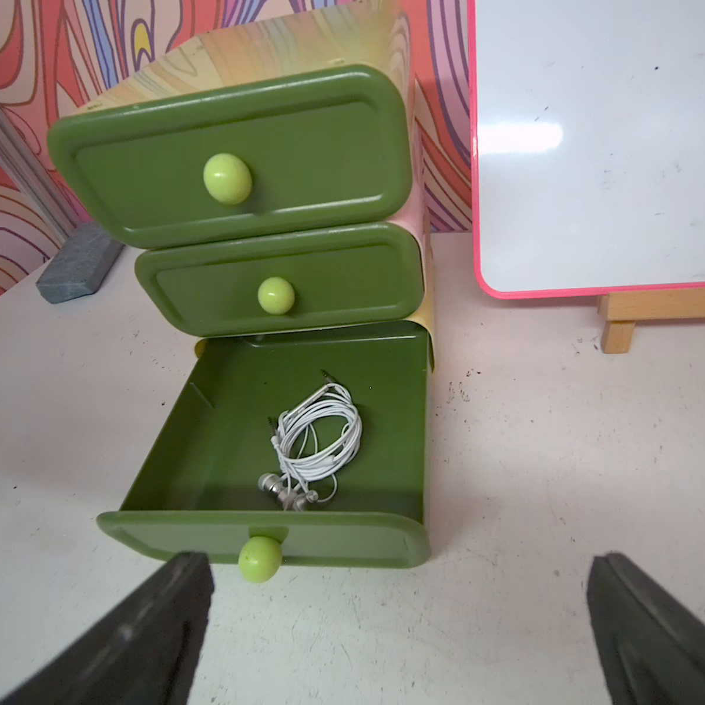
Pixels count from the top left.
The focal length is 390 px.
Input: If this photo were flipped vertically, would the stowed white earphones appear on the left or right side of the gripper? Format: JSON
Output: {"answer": "left"}
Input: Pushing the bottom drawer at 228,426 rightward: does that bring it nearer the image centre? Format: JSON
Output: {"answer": "yes"}
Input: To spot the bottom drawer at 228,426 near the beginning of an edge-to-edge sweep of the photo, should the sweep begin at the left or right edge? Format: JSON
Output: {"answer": "left"}
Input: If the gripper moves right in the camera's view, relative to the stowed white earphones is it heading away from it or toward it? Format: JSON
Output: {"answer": "away from it"}
